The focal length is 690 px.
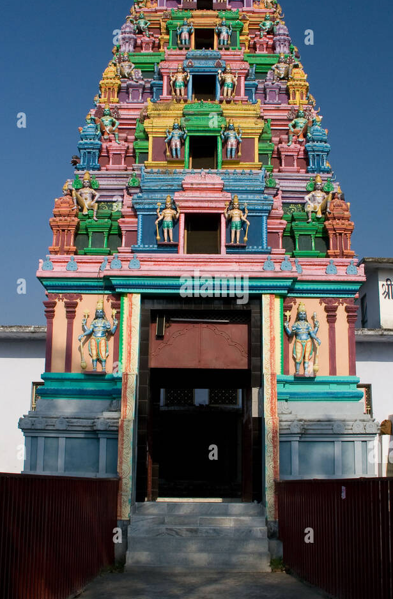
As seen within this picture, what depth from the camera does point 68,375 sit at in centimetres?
1535

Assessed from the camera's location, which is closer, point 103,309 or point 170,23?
point 103,309

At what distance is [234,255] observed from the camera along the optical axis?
15.3m

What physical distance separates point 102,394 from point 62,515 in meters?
5.99

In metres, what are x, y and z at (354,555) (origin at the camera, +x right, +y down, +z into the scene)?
(1.97, 3.18, 8.42)

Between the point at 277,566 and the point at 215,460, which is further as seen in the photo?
the point at 215,460

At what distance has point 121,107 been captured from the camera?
60.8 feet

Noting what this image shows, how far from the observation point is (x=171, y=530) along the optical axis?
42.1 feet

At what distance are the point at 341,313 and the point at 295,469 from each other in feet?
13.1

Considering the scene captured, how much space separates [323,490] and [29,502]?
4.42 metres

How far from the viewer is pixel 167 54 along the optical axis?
755 inches

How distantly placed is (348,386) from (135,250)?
5.76 m

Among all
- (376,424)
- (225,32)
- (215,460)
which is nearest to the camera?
(376,424)

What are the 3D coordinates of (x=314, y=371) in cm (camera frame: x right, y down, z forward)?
(263, 161, 1527)

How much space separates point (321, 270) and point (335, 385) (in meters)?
2.73

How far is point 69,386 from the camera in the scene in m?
15.4

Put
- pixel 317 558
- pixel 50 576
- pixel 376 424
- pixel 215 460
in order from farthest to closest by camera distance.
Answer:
pixel 215 460, pixel 376 424, pixel 317 558, pixel 50 576

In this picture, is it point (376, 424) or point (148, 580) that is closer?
point (148, 580)

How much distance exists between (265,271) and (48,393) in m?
5.52

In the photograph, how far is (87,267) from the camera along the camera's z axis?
16.0m

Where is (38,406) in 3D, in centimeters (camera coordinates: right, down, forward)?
(-343, 233, 1500)

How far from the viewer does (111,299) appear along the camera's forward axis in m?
15.9

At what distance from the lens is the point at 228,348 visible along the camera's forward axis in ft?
49.0
